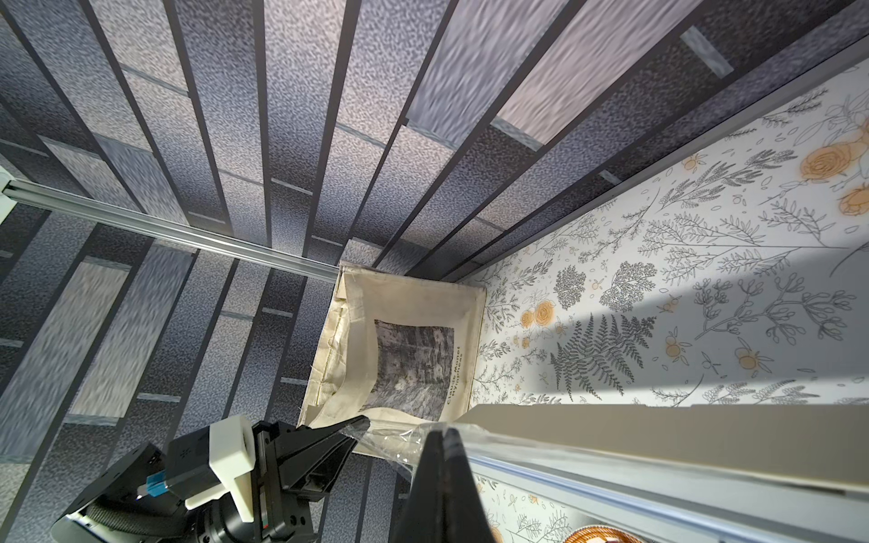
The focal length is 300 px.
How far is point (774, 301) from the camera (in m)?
0.258
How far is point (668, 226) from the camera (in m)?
0.352
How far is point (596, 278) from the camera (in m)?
0.421
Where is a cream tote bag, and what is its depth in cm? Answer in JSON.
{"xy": [399, 348], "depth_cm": 52.7}
